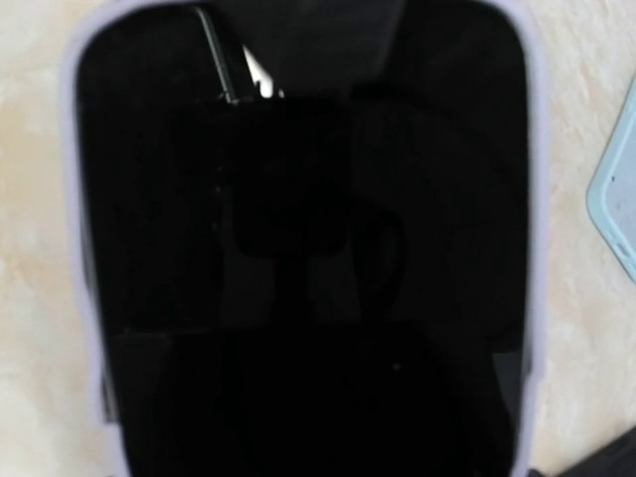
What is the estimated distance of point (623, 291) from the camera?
266mm

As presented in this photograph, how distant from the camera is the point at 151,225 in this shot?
8.2 centimetres

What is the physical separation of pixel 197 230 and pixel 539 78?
0.238 m

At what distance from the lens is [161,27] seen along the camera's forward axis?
75 millimetres

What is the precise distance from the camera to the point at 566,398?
9.17 inches

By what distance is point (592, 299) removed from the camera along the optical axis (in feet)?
0.822

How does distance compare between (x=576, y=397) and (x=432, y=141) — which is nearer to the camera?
(x=432, y=141)

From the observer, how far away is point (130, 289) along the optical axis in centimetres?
8.2

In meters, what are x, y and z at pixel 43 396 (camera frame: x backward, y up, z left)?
(-0.133, -0.045, 0.078)

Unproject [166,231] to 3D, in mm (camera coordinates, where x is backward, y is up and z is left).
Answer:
(-83, 1, 25)

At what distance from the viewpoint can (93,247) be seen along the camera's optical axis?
7.9 cm

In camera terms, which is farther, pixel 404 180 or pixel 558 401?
pixel 558 401

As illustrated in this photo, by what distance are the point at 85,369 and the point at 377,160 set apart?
0.109m

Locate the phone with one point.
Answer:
[299, 258]

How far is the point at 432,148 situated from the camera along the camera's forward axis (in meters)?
0.083

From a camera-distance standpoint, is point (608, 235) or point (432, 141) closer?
point (432, 141)

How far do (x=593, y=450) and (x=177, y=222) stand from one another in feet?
0.859
